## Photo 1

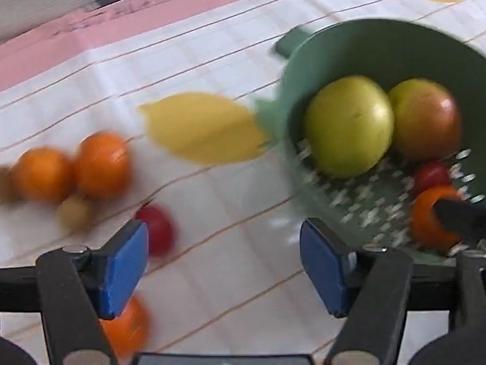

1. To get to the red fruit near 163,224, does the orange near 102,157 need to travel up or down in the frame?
down
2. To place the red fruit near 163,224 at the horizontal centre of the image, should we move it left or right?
right
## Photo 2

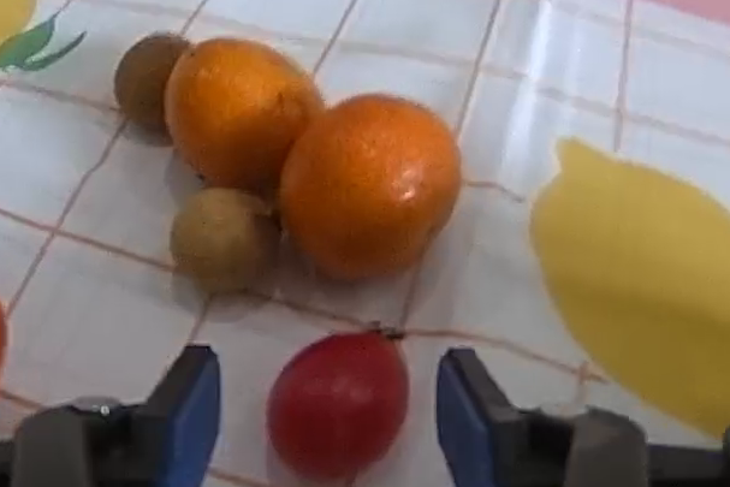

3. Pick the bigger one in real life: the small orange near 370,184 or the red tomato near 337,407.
small orange
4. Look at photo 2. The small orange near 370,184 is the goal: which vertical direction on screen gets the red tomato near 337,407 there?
up
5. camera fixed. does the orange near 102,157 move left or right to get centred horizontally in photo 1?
right
